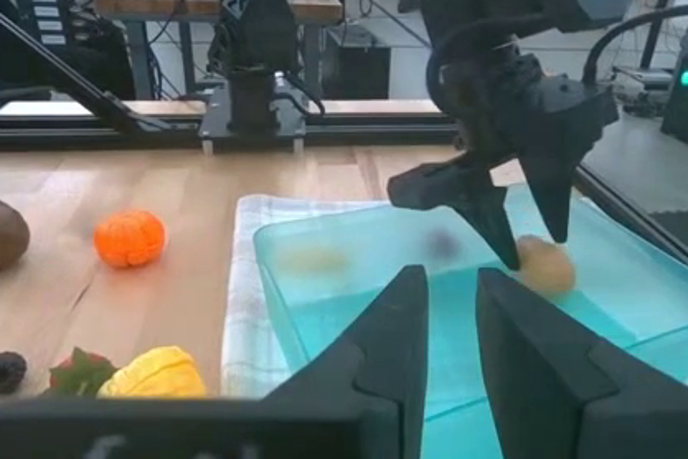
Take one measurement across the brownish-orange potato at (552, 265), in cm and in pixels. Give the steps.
Physical size ≈ 3.8 cm
Opposite edges: (522, 265), (571, 265)
Apparent size = 571 - 522 = 49 px
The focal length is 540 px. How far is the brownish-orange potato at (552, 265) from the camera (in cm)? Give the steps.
Distance from the camera = focal length · physical size / apparent size = 540 · 3.8 / 49 = 41.9 cm
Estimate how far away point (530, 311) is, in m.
0.09
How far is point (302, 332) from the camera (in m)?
0.37
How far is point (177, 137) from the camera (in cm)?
63.3
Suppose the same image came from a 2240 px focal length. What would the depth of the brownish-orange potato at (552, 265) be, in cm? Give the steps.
Distance from the camera = focal length · physical size / apparent size = 2240 · 3.8 / 49 = 173.7 cm
